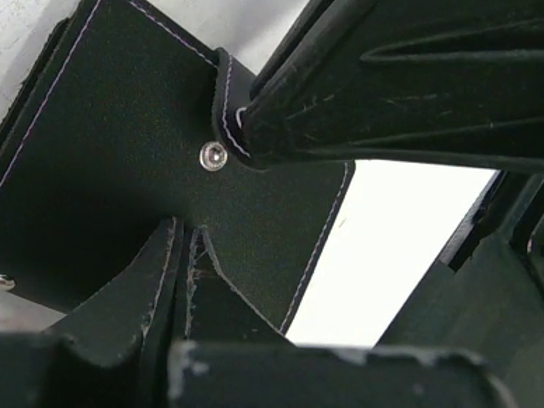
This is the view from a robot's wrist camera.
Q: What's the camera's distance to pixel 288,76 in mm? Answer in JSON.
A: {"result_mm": 115}
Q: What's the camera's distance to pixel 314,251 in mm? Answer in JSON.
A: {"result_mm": 182}
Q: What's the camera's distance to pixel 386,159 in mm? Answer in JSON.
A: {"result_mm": 123}
